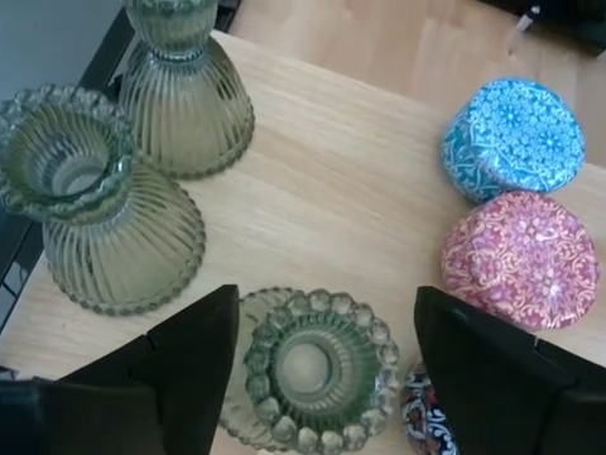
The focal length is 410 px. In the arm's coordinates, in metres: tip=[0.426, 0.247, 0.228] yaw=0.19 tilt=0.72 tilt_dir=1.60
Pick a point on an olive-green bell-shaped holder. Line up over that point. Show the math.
Olive-green bell-shaped holder: at (320, 370)
Spot straight below the gripper: (325, 303)
Offset right in the image: about -0.001 m
Offset up in the image: about -0.017 m
Image right, in the arm's axes = (cos(yaw), sin(yaw)) = (cos(0.19), sin(0.19)) = (0.982, 0.189)
Image up, in the arm's axes = (-sin(yaw), cos(yaw)) = (-0.189, 0.982)
Move = offset right * image right + offset up * image up = -0.001 * (0.982, 0.189) + (-0.017) * (-0.189, 0.982) = (0.002, -0.017) m
Goal = tip + move = (0.426, 0.247) + (0.002, -0.017) = (0.428, 0.230) m
Length of the move = sqrt(0.002^2 + (-0.017)^2) = 0.017 m
Lined up before the move (within 0.02 m)? 0.017 < 0.02, so yes
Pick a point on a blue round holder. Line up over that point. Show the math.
Blue round holder: at (513, 137)
Spot straight below the gripper: (325, 303)
Offset right in the image: about 0.104 m
Offset up in the image: about 0.089 m
Image right, in the arm's axes = (cos(yaw), sin(yaw)) = (cos(0.19), sin(0.19)) = (0.982, 0.189)
Image up, in the arm's axes = (-sin(yaw), cos(yaw)) = (-0.189, 0.982)
Move = offset right * image right + offset up * image up = 0.104 * (0.982, 0.189) + 0.089 * (-0.189, 0.982) = (0.085, 0.107) m
Goal = tip + move = (0.426, 0.247) + (0.085, 0.107) = (0.511, 0.354) m
Length of the move = sqrt(0.085^2 + 0.107^2) = 0.137 m
Lined up before the move (within 0.02 m)? 0.137 >= 0.02, so no
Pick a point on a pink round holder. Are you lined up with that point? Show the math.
Pink round holder: at (520, 258)
Spot straight below the gripper: (325, 303)
Offset right in the image: about 0.097 m
Offset up in the image: about 0.029 m
Image right, in the arm's axes = (cos(yaw), sin(yaw)) = (cos(0.19), sin(0.19)) = (0.982, 0.189)
Image up, in the arm's axes = (-sin(yaw), cos(yaw)) = (-0.189, 0.982)
Move = offset right * image right + offset up * image up = 0.097 * (0.982, 0.189) + 0.029 * (-0.189, 0.982) = (0.090, 0.047) m
Goal = tip + move = (0.426, 0.247) + (0.090, 0.047) = (0.516, 0.294) m
Length of the move = sqrt(0.090^2 + 0.047^2) = 0.102 m
Lined up (within 0.02 m)? 0.102 >= 0.02, so no
